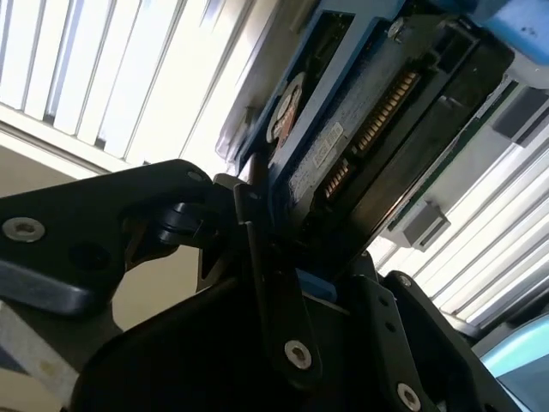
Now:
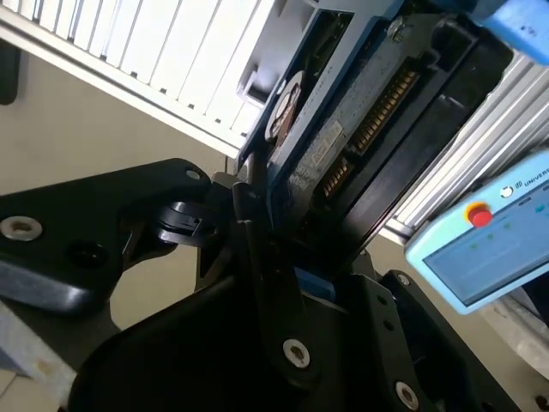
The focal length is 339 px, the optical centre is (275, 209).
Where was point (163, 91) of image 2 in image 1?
[100, 145]
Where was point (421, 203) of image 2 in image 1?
[493, 297]
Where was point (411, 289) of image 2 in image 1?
on the gripper
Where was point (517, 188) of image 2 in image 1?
out of view
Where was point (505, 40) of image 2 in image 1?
on the gripper
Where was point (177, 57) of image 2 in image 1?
[117, 94]
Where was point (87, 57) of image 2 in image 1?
out of view
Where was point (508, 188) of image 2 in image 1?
out of view
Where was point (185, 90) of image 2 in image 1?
[135, 144]
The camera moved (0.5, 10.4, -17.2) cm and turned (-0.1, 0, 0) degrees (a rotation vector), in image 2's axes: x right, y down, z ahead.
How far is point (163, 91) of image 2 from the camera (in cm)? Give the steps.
Match in image 1: (100, 145)
Lens distortion: small
Without the rotation = (100, 145) rotated by (0.1, 0, 0) degrees = (100, 144)
Parallax in x = 100 - 163 = -63 px
Pixels from centre = 100 - 275 = -175 px
Depth = (focal length * move right - pixels from centre * move ahead) / parallax = (339 * 0.5 - (-175) * (-17.2)) / (-63) = (169.5 - 3010) / (-63) = -2840.5 / (-63) = 45.1 cm
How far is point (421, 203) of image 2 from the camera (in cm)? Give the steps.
Match in image 1: (493, 297)
Lens distortion: small
Without the rotation = (493, 297) rotated by (0.1, 0, 0) degrees = (493, 296)
Parallax in y = 296 - 203 = 93 px
Pixels from centre = 296 - 209 = 87 px
Depth = (focal length * move down - pixels from centre * move ahead) / parallax = (339 * 10.4 - 87 * (-17.2)) / 93 = (3525.6 - (-1496.4)) / 93 = 5022 / 93 = 54.0 cm
